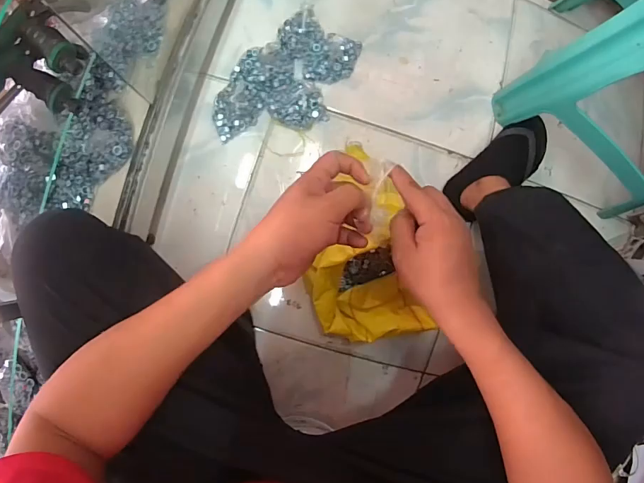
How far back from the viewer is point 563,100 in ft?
1.955

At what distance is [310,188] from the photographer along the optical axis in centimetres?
37.1

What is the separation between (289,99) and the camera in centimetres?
71.8

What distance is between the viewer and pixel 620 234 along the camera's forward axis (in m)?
0.790

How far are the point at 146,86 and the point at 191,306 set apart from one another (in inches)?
15.82

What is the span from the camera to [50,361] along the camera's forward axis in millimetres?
361

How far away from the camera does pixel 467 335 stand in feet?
1.164

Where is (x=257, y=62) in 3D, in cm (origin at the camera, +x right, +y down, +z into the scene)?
(-11.3, -30.8, 70.3)

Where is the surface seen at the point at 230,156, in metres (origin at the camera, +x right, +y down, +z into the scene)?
(-0.163, -0.148, 0.745)

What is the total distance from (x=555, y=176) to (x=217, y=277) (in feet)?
2.345

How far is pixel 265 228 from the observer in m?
0.348

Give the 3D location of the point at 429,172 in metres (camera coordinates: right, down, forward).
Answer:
(0.191, -0.121, 0.748)

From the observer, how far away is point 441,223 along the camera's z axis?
1.206 feet

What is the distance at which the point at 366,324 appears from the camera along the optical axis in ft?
2.160

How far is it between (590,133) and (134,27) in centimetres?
75.2
